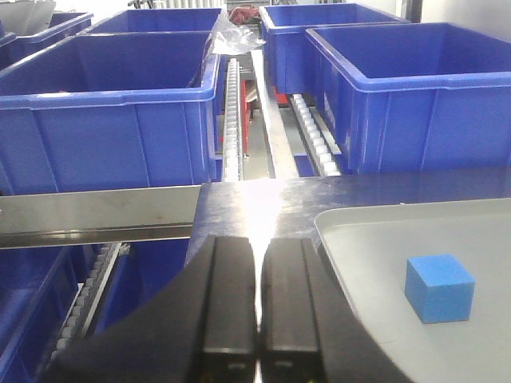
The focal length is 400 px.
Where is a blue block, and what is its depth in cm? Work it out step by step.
Position in the image: (438, 287)
Edge pixels: (405, 288), (473, 288)
Size in pixels = 473 - 405 = 68 px
Physical size ≈ 4.5 cm
Distance from the camera = focal length × physical size / size in pixels = 400 × 4.5 / 68 = 26.5 cm
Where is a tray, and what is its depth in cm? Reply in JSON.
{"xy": [360, 239], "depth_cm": 41.0}
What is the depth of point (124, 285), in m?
1.08
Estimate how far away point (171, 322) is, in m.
0.08
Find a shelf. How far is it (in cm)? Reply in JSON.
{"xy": [97, 214], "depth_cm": 62.0}
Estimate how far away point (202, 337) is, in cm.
7.5
